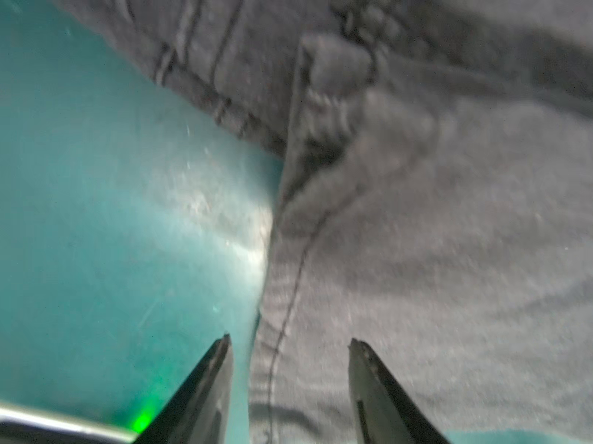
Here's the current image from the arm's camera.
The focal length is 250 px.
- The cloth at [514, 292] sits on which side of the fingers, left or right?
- right
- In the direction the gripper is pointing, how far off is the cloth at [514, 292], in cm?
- 2.5 centimeters
